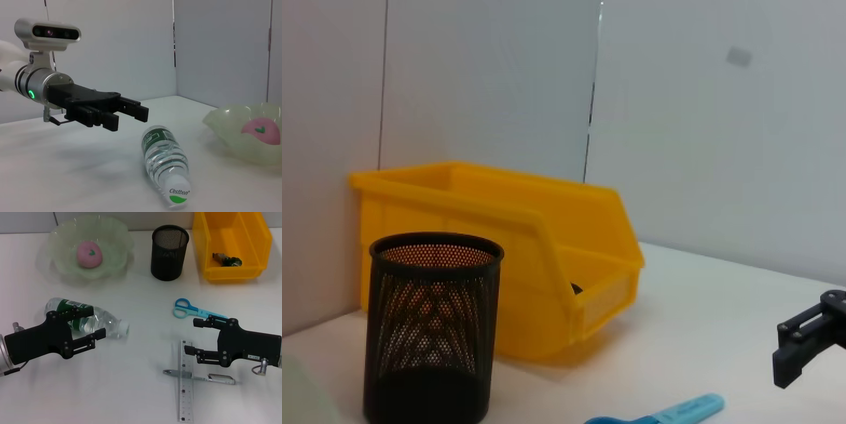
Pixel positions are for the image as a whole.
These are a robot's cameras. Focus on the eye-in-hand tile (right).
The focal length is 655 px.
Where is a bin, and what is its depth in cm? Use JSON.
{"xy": [499, 251], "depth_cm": 42.5}
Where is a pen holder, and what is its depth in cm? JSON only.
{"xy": [434, 339], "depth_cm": 39.0}
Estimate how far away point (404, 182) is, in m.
0.59
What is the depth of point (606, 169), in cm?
93.8
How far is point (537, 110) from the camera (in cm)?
80.8
